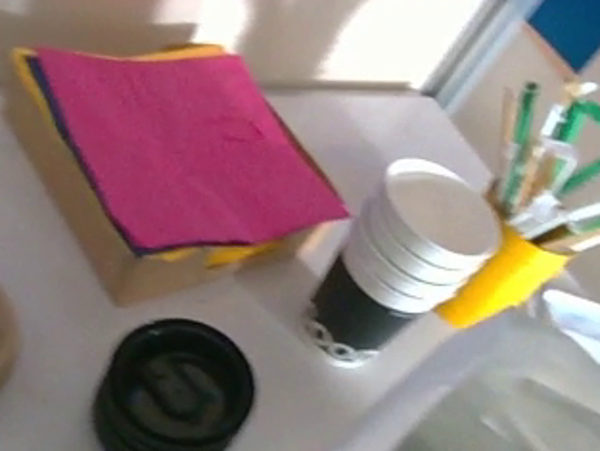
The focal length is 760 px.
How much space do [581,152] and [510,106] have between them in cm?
27.6

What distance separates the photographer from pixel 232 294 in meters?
0.591

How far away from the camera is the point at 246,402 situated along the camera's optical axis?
1.475ft

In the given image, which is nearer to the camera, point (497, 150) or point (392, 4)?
point (392, 4)

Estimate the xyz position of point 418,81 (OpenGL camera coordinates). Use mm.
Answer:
(152, 185, -986)

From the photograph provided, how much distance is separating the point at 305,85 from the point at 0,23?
36.5 cm

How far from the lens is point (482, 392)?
0.315 metres

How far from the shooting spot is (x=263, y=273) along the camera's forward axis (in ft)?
2.033

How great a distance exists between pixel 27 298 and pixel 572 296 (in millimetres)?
549

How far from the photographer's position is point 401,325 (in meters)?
0.544

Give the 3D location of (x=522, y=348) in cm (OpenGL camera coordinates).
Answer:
(8.8, -4.9, -30.0)

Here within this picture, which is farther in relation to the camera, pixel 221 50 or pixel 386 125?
pixel 386 125

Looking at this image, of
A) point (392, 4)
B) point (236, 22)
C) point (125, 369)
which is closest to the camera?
point (125, 369)

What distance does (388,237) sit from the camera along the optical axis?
493 mm

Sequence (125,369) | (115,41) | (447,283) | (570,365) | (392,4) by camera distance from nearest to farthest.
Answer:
(570,365) → (125,369) → (447,283) → (115,41) → (392,4)

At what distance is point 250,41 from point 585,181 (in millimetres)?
350

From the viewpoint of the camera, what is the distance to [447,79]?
976 mm

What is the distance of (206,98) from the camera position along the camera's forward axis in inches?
24.96

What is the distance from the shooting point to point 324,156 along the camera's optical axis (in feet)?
2.552

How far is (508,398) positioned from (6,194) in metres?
0.401

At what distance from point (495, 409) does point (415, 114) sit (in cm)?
64.8

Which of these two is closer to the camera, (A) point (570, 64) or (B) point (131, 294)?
(B) point (131, 294)

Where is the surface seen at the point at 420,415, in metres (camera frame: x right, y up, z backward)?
(0.039, -0.061, -0.243)
